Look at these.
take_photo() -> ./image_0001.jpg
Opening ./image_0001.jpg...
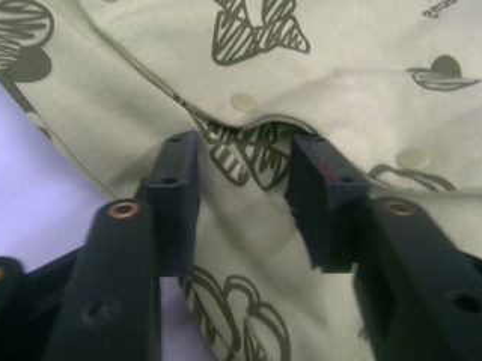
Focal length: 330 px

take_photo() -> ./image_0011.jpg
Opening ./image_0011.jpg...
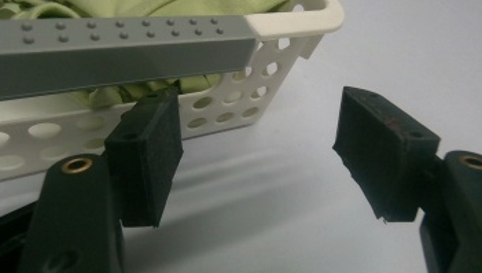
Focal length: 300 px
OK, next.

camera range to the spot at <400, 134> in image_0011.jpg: 8 centimetres
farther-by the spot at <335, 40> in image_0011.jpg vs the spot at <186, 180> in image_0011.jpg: 11 centimetres
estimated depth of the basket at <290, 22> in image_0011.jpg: 9 centimetres
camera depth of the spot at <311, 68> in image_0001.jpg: 13 centimetres
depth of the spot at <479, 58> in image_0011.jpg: 31 centimetres
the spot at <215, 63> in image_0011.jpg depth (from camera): 9 centimetres
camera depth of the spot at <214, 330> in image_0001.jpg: 9 centimetres
